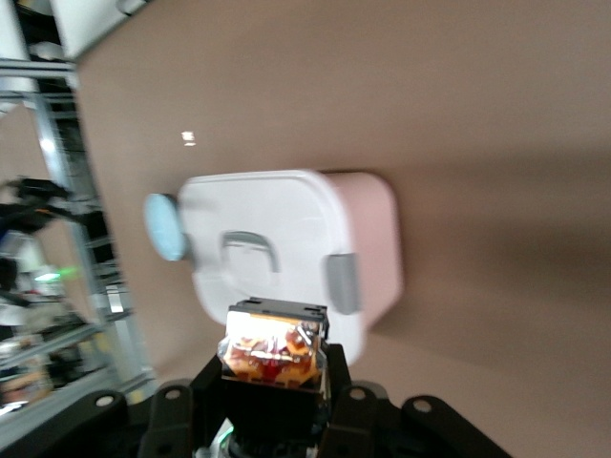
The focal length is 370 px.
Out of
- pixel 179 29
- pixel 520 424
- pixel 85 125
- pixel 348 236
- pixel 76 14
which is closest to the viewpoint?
pixel 348 236

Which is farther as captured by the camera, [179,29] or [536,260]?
[179,29]

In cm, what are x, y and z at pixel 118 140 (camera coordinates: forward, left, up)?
(107.5, 55.4, 26.3)

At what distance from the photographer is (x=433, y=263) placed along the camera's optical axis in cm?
47.3

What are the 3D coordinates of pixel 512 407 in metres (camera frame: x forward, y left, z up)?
(0.447, -0.250, -0.217)

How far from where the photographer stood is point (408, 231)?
0.486 metres

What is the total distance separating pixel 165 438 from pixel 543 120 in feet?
1.320

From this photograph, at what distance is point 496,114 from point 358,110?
0.175 meters

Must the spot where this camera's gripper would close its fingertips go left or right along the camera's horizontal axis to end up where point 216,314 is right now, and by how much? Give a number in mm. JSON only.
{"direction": "left", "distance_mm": 136}

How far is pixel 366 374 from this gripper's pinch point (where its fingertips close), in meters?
0.492

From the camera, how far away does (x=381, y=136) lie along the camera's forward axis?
18.79 inches

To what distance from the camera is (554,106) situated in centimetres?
34.3

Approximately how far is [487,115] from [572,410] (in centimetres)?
33.4

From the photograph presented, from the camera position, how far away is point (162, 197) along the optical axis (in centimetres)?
91.5

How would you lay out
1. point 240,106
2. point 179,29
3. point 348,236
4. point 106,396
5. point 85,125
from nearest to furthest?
point 106,396, point 348,236, point 240,106, point 179,29, point 85,125

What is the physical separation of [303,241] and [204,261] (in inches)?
9.28

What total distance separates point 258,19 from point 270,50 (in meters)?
0.054

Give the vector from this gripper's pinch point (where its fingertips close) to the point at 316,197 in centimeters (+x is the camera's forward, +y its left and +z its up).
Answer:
(20.7, -1.9, 9.3)

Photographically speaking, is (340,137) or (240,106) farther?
(240,106)

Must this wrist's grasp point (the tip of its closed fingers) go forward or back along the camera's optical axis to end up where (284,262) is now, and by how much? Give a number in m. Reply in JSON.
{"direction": "forward", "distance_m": 0.273}

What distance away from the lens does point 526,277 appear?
0.399 metres

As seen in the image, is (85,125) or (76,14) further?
(85,125)

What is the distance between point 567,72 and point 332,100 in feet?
0.902

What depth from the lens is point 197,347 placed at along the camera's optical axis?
1067 millimetres

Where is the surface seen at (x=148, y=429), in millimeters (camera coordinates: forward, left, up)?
(99, 43, -54)

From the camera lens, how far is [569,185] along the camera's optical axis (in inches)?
13.82

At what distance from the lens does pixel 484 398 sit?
47.0 centimetres
